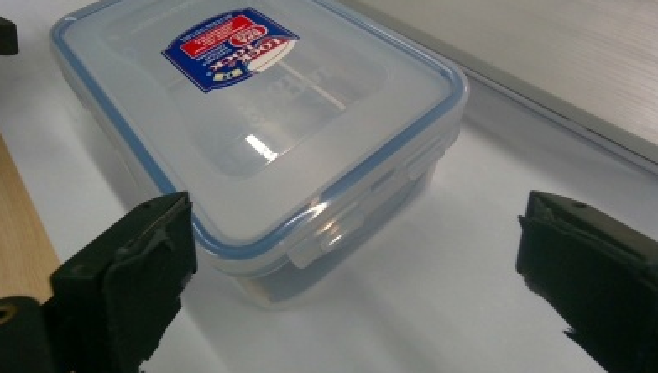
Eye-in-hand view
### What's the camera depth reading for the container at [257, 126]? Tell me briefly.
Close to 149 mm.

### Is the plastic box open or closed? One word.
Closed

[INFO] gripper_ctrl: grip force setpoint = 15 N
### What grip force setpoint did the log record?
The log recorded a grip force setpoint of 15 N.

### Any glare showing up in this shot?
Yes, there's a small bright reflection on the clear lid.

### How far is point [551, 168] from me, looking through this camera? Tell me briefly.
200 mm or so.

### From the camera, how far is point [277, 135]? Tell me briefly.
It's roughly 146 mm from the lens.

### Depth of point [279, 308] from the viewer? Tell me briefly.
Somewhere near 169 mm.

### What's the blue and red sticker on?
The lid of the plastic box

